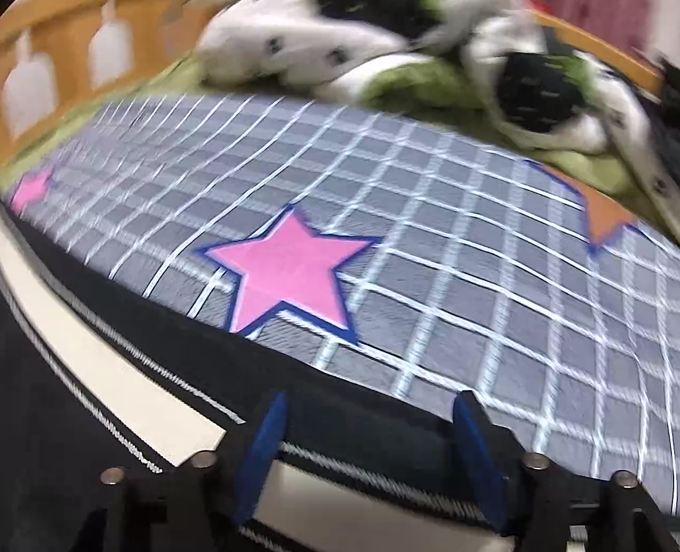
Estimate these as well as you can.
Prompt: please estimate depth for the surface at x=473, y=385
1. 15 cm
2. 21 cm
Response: 1. 15 cm

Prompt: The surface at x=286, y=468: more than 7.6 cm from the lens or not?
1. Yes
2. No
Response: 1. Yes

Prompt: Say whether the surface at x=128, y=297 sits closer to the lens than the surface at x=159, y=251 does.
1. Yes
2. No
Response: 1. Yes

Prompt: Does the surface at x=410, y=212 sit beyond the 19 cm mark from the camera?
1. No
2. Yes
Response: 2. Yes

